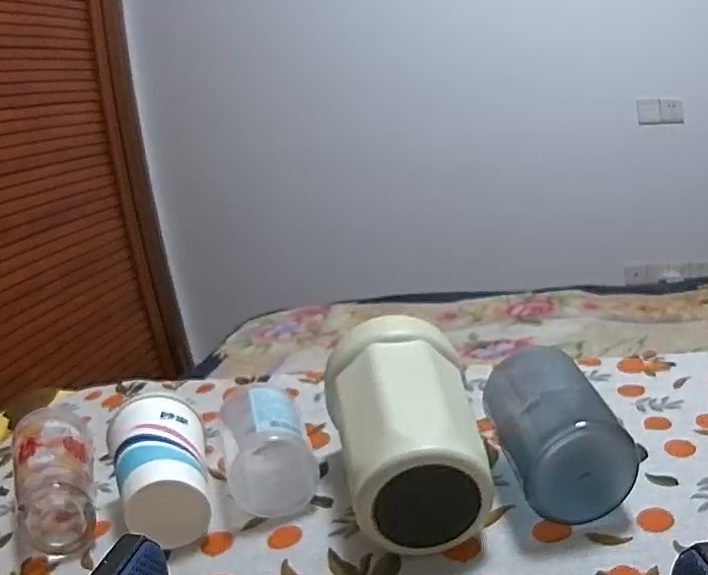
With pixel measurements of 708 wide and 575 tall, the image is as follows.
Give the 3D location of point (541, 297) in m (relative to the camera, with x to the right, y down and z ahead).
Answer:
(0.453, 0.020, 1.473)

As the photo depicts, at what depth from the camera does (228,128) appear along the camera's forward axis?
2342 millimetres

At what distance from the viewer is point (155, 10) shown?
226.5 cm

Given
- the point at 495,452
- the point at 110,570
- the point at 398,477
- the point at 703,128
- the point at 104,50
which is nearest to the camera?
the point at 110,570

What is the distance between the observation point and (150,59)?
232.8 centimetres

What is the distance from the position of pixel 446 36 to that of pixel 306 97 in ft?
1.81

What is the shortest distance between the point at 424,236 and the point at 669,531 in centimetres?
204.5

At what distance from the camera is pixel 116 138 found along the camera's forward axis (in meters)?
1.36

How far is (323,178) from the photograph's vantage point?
7.596 feet

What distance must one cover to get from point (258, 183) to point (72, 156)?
1.19 m

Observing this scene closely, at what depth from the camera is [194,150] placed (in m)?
2.40

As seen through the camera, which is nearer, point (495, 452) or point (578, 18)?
point (495, 452)

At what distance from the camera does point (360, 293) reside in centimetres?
241.0

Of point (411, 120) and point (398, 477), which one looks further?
point (411, 120)

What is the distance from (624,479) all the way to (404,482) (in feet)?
0.38

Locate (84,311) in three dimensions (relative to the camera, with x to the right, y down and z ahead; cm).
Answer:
(-56.3, 3.8, 121.9)

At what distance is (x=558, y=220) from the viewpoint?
2.15 metres

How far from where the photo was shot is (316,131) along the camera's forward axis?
2267 millimetres

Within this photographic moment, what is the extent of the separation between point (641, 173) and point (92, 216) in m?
1.77

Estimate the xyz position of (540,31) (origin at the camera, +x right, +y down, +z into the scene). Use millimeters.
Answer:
(620, -908, 1983)

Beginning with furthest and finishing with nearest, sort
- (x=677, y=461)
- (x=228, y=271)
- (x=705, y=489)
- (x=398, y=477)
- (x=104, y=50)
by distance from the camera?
(x=228, y=271) > (x=104, y=50) > (x=677, y=461) > (x=705, y=489) > (x=398, y=477)

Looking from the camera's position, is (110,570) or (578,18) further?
(578,18)

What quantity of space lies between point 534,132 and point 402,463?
2.02 meters
